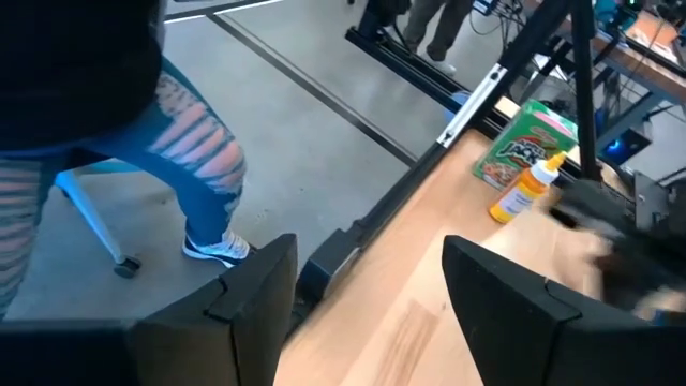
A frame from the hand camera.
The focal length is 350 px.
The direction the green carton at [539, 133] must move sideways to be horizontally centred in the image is left.
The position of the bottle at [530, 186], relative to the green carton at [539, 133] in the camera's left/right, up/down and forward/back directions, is 2.4cm left, 6.7cm down and 2.0cm back.
